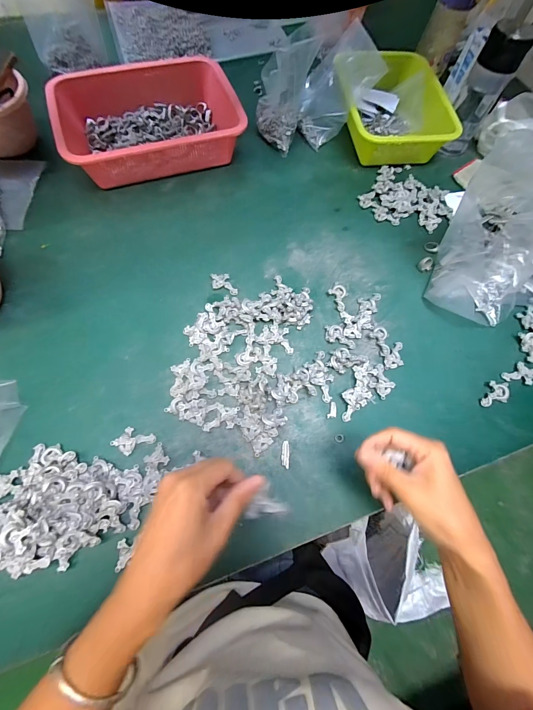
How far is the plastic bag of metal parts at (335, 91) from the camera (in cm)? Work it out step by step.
Edge pixels: (371, 38), (299, 131)
Physical size: about 22.7 cm
Size in the image = sqrt((371 - 299)^2 + (131 - 38)^2) = 118 px
Focal length: about 310 px
Distance = focal length * physical size / size in the image = 310 * 22.7 / 118 = 59.6 cm
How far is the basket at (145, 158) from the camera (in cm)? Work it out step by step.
Edge pixels: (54, 140), (241, 103)
Physical size: about 34.8 cm
Size in the image = sqrt((241 - 54)^2 + (140 - 103)^2) = 191 px
Distance = focal length * physical size / size in the image = 310 * 34.8 / 191 = 56.5 cm
